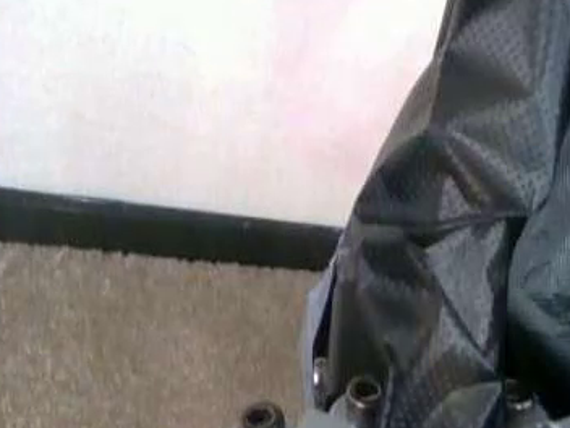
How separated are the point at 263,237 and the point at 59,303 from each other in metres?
0.18

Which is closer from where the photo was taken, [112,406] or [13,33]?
[13,33]

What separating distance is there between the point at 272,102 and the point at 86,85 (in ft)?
0.42

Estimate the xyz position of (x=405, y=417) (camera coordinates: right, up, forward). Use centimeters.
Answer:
(2.1, -2.6, 8.6)

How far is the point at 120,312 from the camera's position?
0.49m

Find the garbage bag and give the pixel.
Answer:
(494, 248)

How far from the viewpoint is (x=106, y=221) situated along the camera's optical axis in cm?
48.4

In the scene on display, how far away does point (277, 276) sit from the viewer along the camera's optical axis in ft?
1.82

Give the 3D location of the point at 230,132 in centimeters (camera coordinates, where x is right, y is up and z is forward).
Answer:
(-4.1, 4.8, 43.3)

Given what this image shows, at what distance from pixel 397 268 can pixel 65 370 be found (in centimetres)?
42.4

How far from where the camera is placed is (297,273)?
1.847ft

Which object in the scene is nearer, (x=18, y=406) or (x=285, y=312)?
(x=18, y=406)

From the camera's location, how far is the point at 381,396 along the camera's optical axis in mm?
89

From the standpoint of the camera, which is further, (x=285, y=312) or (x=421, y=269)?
(x=285, y=312)

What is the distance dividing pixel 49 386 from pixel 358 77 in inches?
12.23

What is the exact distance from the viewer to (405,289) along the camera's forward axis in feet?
0.30

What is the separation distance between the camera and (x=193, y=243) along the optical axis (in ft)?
1.70

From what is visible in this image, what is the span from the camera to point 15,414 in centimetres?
43.2
